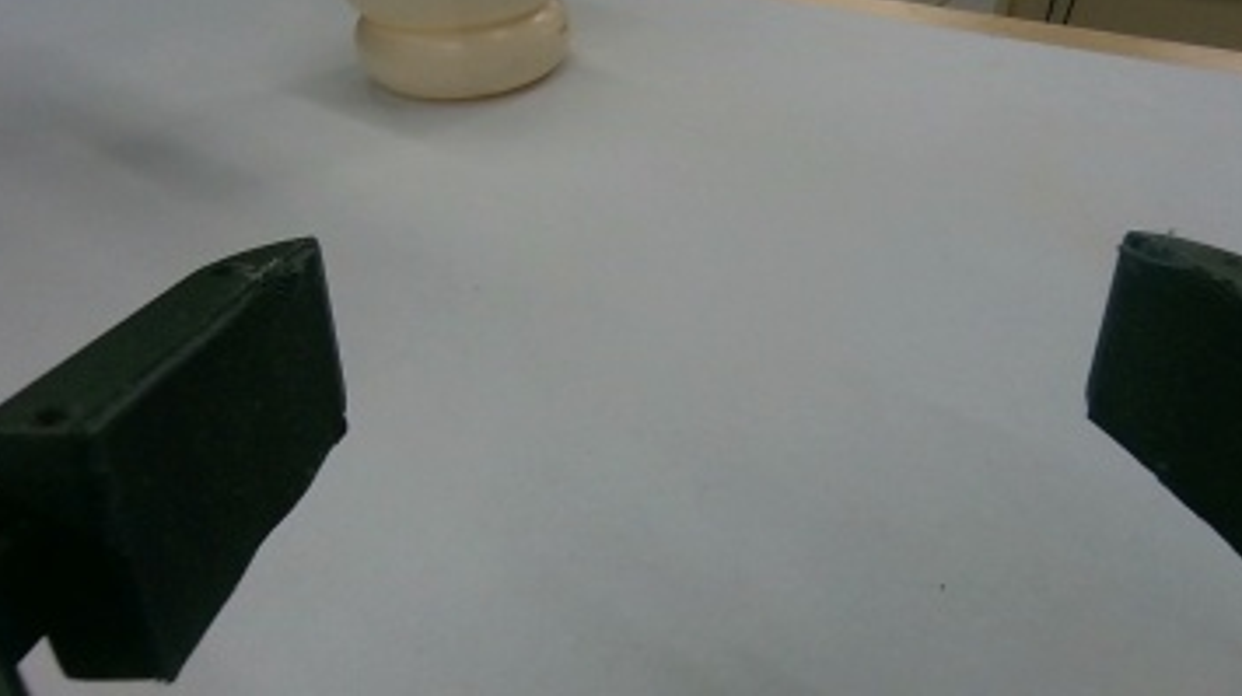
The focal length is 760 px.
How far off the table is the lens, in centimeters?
It's 14.2cm up.

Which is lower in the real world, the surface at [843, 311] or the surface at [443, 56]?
The surface at [843, 311] is lower.

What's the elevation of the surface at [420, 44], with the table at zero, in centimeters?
Its height is 2.9cm.

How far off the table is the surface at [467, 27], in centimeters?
It's 3.5cm up.

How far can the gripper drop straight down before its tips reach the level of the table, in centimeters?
The tips are 7.0cm up.

